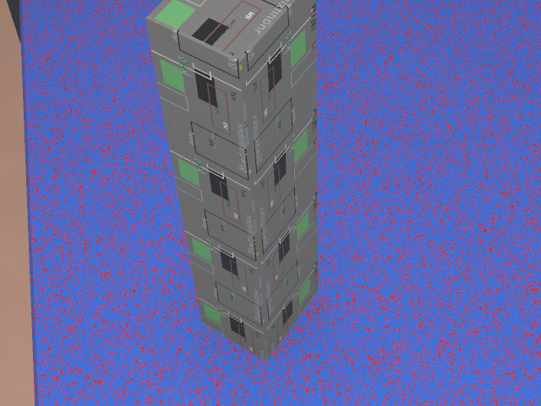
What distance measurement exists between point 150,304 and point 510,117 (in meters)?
0.21

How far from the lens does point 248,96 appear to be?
1.167 ft

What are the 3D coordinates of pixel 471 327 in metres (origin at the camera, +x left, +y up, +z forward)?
(-0.093, -0.058, 0.509)

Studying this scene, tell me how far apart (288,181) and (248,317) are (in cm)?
8.2

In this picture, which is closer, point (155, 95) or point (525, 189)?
point (525, 189)

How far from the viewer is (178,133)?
39.4 cm

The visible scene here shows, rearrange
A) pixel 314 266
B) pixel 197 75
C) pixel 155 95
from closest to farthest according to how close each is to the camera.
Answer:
pixel 197 75, pixel 314 266, pixel 155 95

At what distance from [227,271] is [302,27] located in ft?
0.42

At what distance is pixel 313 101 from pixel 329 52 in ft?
0.69

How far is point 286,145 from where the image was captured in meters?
0.40

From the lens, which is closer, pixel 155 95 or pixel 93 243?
pixel 93 243

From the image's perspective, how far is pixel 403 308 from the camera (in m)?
0.52

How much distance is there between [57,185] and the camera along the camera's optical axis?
56.6 centimetres

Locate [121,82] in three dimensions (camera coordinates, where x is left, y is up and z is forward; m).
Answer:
(0.082, 0.066, 0.605)

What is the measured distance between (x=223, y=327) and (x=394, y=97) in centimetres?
16.9

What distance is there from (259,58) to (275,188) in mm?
76

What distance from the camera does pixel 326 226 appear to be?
54.5 cm

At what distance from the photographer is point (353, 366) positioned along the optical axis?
0.50m

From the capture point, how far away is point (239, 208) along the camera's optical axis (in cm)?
40.8

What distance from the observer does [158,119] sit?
0.59 metres

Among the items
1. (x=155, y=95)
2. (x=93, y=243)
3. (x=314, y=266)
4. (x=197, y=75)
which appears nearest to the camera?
(x=197, y=75)

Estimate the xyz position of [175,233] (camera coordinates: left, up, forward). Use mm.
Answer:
(47, -15, 546)
